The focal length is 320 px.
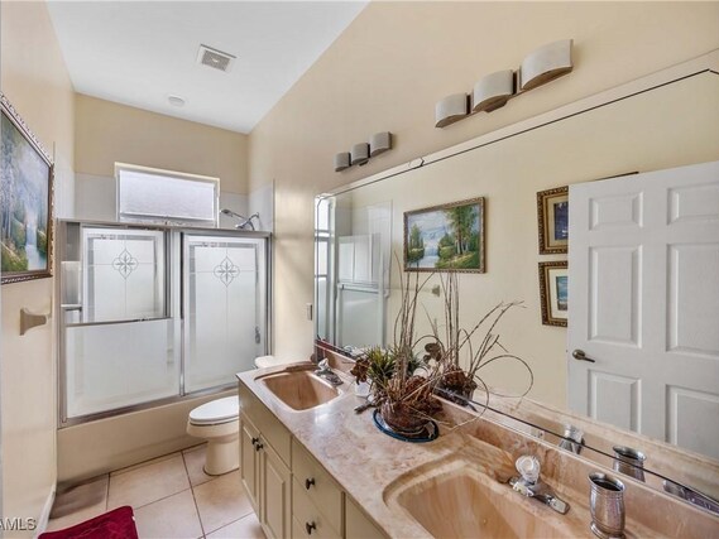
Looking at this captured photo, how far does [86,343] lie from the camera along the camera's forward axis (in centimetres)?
221

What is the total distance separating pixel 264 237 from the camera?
2860 millimetres

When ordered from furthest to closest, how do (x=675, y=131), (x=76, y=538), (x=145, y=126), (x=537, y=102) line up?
(x=145, y=126) > (x=76, y=538) > (x=537, y=102) > (x=675, y=131)

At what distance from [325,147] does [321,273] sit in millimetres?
813

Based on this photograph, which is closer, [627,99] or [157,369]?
[627,99]

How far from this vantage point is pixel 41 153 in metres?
1.49

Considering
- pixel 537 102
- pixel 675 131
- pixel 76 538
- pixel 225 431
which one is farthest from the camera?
pixel 225 431

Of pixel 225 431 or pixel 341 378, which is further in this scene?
pixel 225 431

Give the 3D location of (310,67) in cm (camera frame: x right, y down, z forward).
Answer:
(-34, -139, 222)

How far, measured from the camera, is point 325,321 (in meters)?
2.07

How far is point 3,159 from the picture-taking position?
1044mm

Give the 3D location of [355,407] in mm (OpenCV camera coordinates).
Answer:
(-18, 589, 1379)

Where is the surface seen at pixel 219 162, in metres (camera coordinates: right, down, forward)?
(-1.39, -1.06, 3.15)

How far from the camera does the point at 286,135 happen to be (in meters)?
2.54

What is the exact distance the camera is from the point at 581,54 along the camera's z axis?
95cm

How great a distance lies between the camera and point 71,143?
238 cm

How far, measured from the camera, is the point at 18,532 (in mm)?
1349

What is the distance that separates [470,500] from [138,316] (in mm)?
2521

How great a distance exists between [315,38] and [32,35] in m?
1.39

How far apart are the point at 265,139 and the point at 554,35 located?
2.41 metres

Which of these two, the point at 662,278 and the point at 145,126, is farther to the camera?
the point at 145,126

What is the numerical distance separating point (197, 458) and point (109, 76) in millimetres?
2895

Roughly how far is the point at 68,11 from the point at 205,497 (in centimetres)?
293
